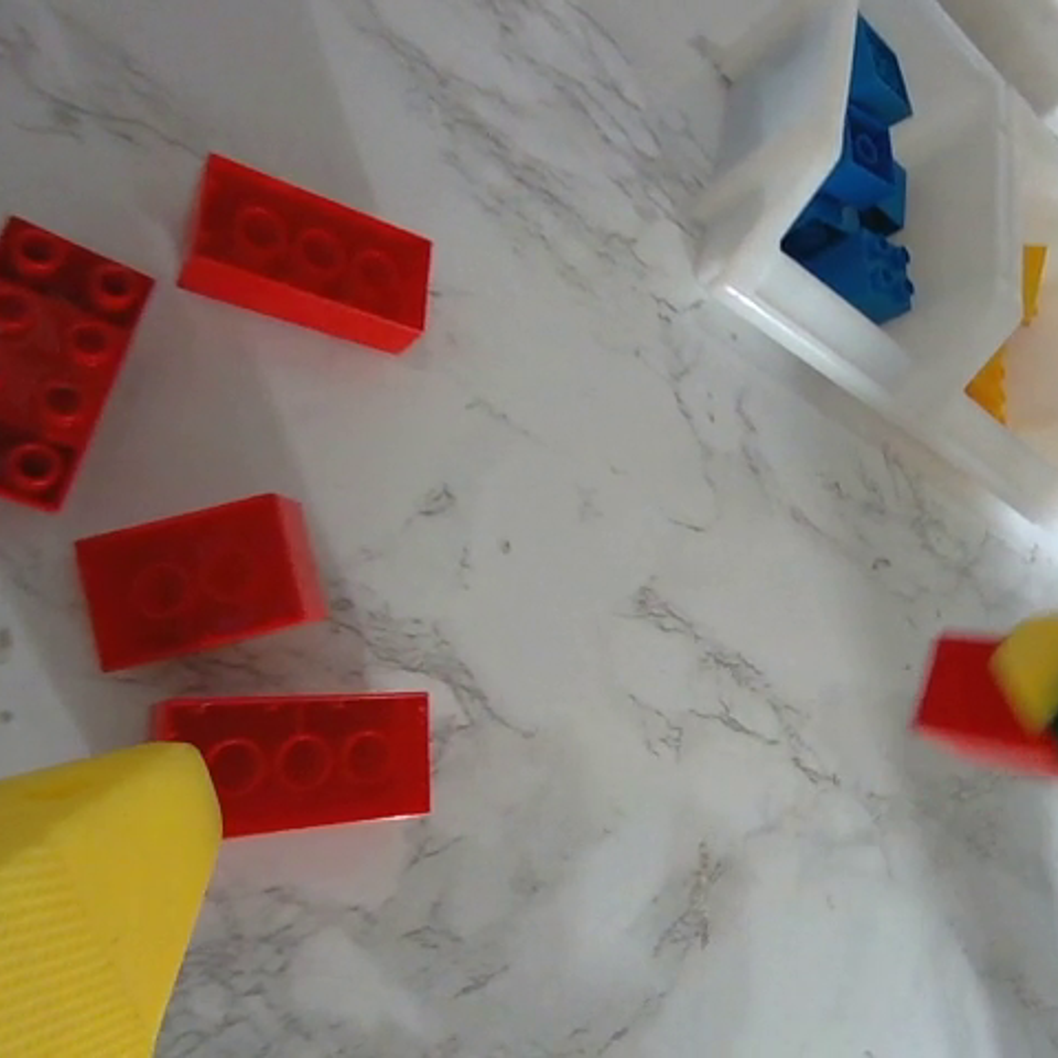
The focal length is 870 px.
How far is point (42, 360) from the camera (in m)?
0.192
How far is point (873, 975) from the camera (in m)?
0.344
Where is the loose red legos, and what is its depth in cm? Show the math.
Location: (294, 759)
Edge pixels: (289, 694), (293, 830)
Span in pixels = √((293 - 289)² + (830 - 694)²) = 136 px
Physical span ≈ 3.2 cm
Depth = focal length × physical span / span in pixels = 870 × 3.2 / 136 = 20.5 cm
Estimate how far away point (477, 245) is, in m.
0.299
